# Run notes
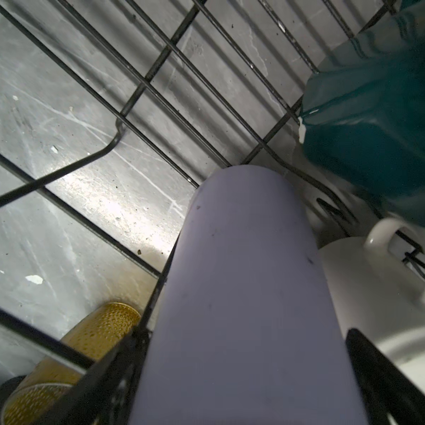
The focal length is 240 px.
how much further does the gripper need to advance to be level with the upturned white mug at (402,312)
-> 19 mm
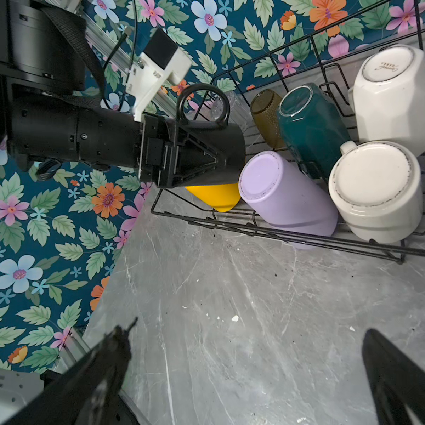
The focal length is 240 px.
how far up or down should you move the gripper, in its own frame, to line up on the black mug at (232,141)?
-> up 19 mm
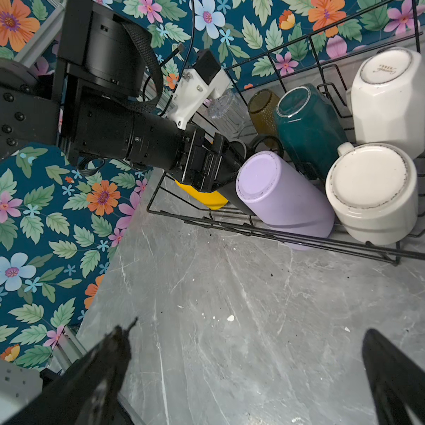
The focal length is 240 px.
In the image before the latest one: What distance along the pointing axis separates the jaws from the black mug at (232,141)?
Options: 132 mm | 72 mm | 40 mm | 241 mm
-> 241 mm
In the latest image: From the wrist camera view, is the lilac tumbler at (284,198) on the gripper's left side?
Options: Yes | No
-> No
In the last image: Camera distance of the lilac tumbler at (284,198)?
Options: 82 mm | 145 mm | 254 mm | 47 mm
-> 254 mm
